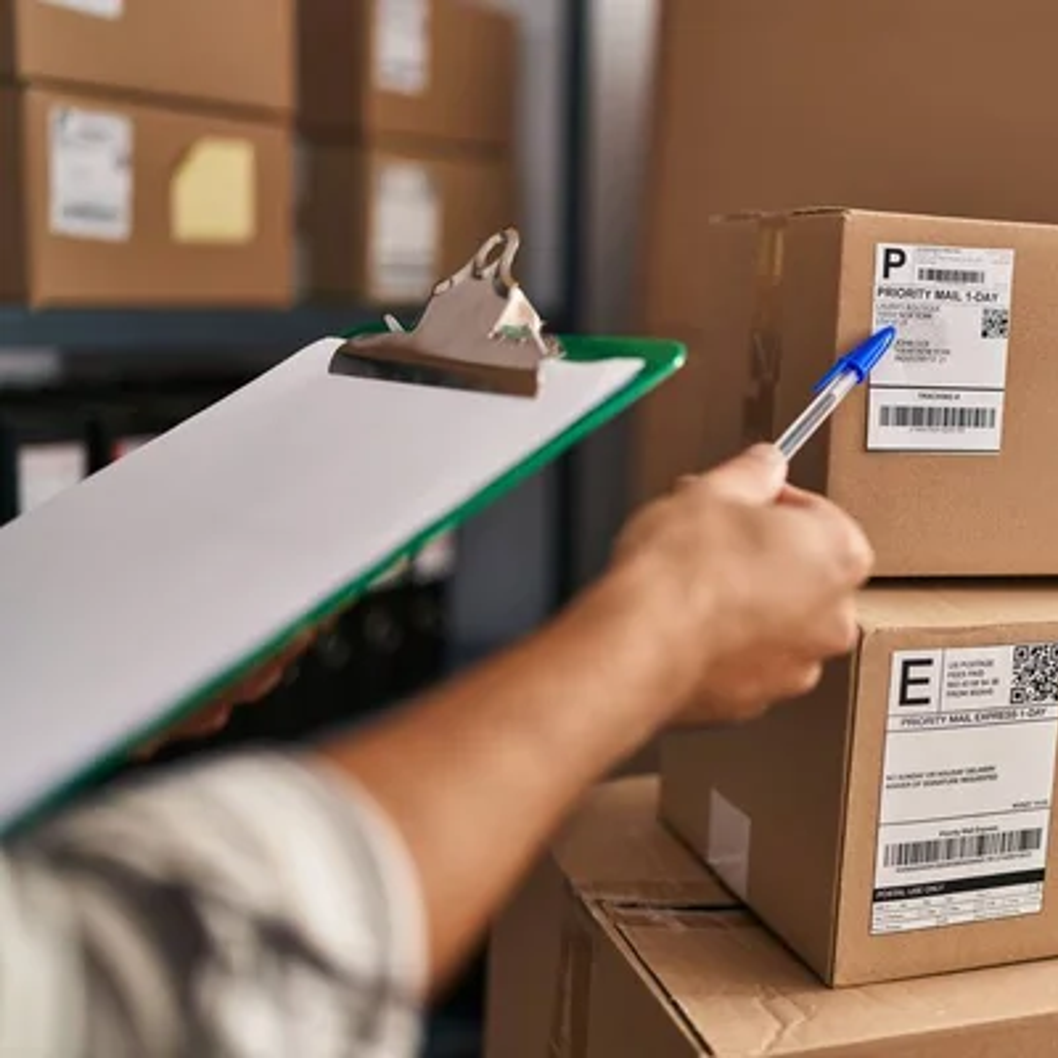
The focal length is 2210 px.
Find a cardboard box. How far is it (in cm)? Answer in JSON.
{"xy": [1027, 776], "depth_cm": 113.0}
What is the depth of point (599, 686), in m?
0.854
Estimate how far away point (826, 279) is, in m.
1.108
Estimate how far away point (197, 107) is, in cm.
165.1
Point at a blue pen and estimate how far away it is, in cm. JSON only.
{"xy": [837, 390], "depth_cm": 107.7}
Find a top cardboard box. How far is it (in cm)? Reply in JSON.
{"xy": [1040, 390], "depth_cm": 114.5}
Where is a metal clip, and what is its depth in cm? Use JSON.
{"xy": [464, 334], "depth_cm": 99.8}
